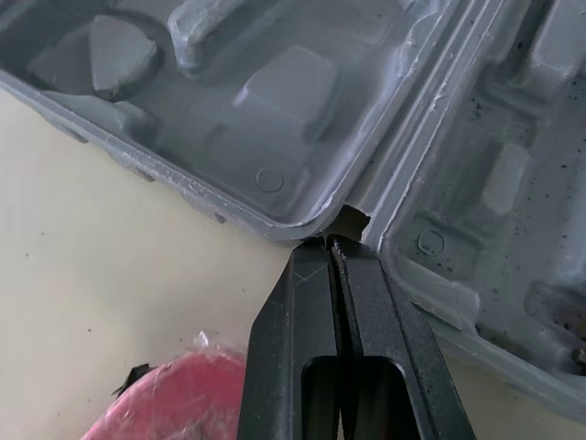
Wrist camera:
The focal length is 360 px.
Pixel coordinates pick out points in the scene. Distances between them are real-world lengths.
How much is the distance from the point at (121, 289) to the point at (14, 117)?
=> 6.7 cm.
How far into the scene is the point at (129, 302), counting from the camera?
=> 10.2 cm.
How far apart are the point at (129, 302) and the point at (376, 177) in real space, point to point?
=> 7.6 cm.
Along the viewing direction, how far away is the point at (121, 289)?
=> 10.3 cm.
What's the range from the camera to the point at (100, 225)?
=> 10.8 cm.
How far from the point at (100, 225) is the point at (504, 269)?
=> 11.8 cm.
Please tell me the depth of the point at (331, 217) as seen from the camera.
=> 9.4 cm.
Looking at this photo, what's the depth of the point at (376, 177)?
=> 9.4 cm.
